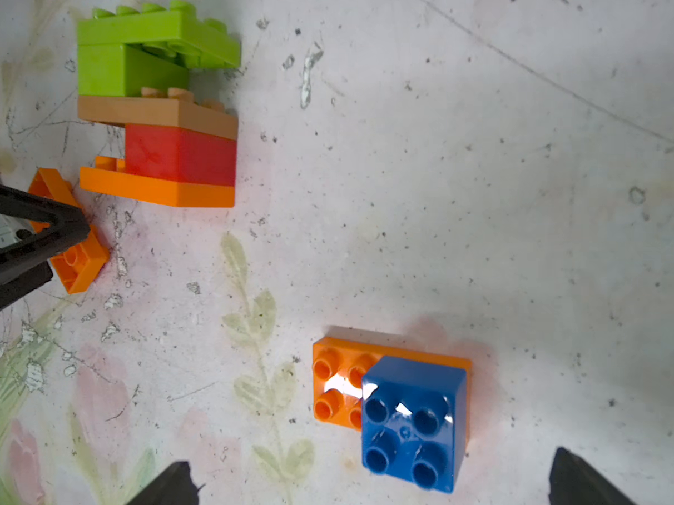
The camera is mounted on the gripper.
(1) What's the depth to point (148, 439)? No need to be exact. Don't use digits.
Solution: Nine inches
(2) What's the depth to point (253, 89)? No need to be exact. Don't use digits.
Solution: Seven inches
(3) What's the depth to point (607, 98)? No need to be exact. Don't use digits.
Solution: Four inches
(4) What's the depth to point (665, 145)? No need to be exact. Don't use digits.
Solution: Four inches
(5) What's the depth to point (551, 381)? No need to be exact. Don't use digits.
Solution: Five inches
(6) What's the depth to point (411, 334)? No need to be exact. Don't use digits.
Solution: Six inches
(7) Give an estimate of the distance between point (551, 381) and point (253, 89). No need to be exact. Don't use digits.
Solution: Six inches
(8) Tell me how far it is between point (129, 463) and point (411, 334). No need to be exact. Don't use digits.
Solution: Eight inches
